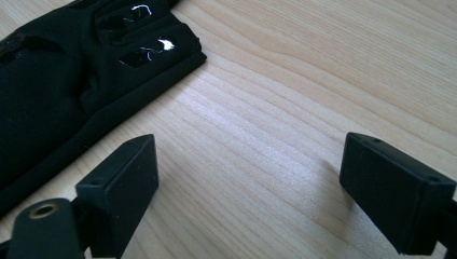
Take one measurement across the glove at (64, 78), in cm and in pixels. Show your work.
Real size ≈ 7.0 cm
Endpoints: (24, 25), (106, 133)
Size in pixels = √((106 - 24)² + (133 - 25)²) = 136 px
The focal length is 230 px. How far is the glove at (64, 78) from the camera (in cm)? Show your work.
Depth = focal length × real size / size in pixels = 230 × 7.0 / 136 = 11.8 cm
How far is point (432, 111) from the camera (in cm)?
12.3
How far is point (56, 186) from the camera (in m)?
0.101
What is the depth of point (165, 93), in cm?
12.6
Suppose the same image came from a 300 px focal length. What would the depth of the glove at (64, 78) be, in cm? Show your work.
Depth = focal length × real size / size in pixels = 300 × 7.0 / 136 = 15.4 cm
